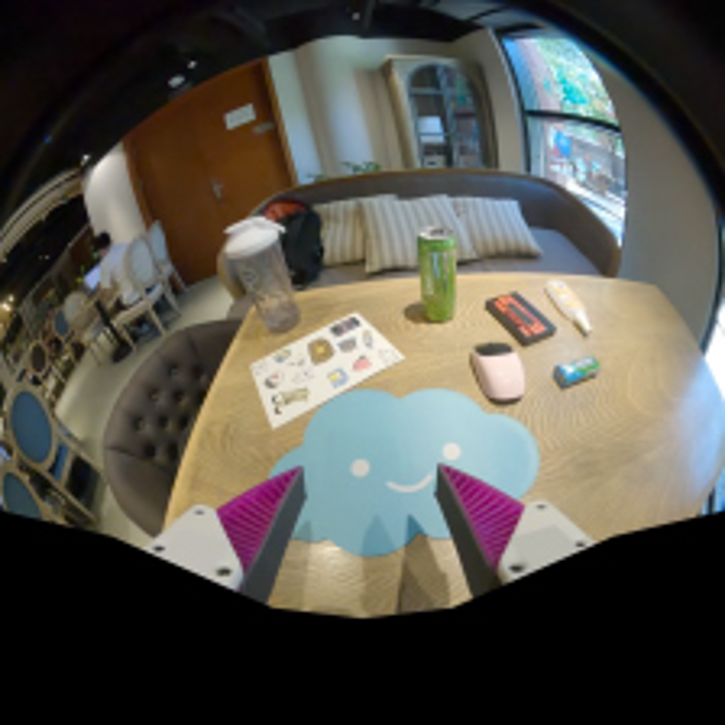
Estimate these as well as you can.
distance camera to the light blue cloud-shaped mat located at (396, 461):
301 mm
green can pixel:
(438, 276)
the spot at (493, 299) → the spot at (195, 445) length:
550 mm
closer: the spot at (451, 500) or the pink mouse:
the spot at (451, 500)
